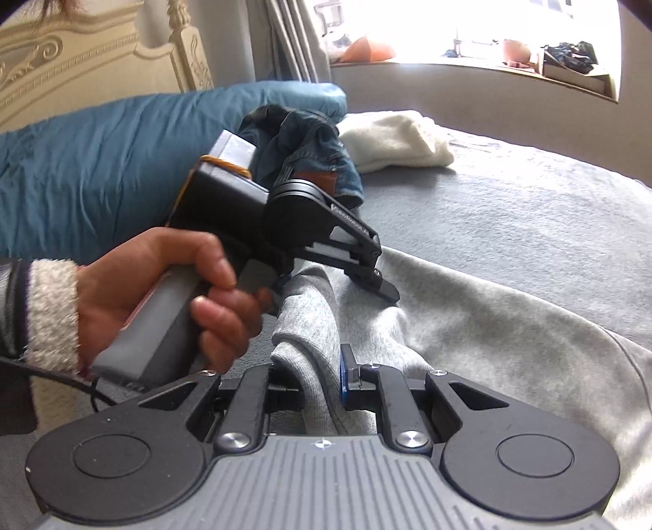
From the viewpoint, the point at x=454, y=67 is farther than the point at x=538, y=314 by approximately 738 millimeters.
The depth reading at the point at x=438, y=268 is 271 millimeters.
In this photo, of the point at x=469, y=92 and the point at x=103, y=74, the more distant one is the point at x=469, y=92.
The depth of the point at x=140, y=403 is 66 millimeters.
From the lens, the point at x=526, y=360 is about 207 millimeters away.
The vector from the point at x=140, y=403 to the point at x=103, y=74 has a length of 1139 millimeters.
